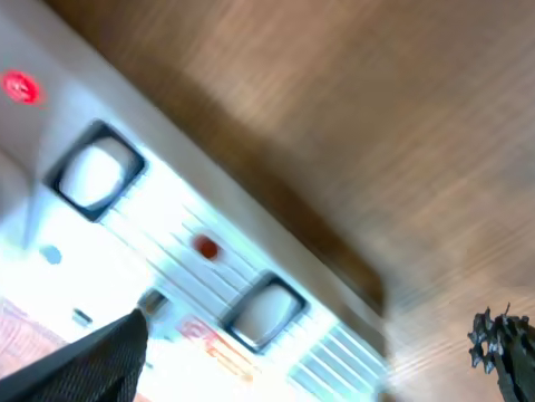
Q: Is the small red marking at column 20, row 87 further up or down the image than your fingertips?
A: In the image, the small red marking at column 20, row 87 appears further up.
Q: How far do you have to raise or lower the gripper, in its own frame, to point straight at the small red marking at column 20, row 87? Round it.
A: It's 6 cm up.
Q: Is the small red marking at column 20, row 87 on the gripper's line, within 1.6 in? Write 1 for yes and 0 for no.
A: 0
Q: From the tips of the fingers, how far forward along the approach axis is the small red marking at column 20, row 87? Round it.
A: That'd be 1 cm.
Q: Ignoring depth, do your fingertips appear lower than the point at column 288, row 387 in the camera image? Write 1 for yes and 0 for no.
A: 0.
